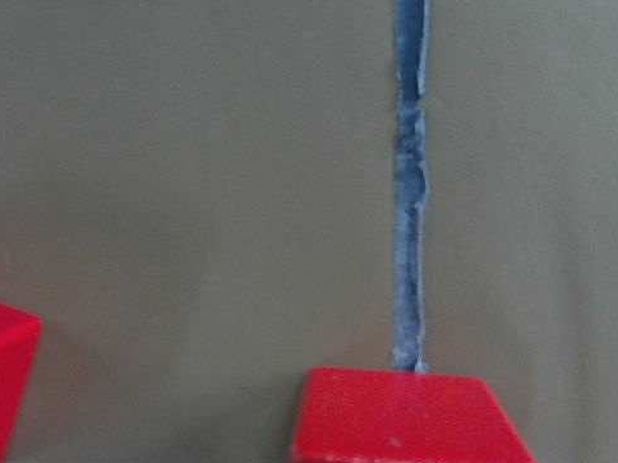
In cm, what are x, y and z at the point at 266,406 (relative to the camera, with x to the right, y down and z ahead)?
(-1.2, 5.0, 16.9)

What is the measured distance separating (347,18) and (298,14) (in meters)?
0.013

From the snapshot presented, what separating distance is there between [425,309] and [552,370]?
40mm

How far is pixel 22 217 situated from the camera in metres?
0.167

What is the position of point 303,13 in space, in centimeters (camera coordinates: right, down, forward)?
(-0.1, -5.8, 15.7)

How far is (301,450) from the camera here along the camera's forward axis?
0.111 metres

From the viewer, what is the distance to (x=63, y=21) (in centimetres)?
16.1

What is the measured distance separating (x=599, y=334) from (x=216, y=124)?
12.2 cm

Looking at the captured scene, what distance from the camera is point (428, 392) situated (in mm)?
149

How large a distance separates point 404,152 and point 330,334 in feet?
0.180

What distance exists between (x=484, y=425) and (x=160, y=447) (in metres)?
0.094

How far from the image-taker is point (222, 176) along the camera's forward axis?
16.3 cm

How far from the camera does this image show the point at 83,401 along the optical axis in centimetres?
17.2

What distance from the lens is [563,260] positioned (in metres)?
0.160

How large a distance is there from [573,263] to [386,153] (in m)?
0.061

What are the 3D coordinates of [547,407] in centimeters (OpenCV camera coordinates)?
(6.8, 5.1, 16.5)

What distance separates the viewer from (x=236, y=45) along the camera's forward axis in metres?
0.159

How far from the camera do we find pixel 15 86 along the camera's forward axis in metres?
0.164
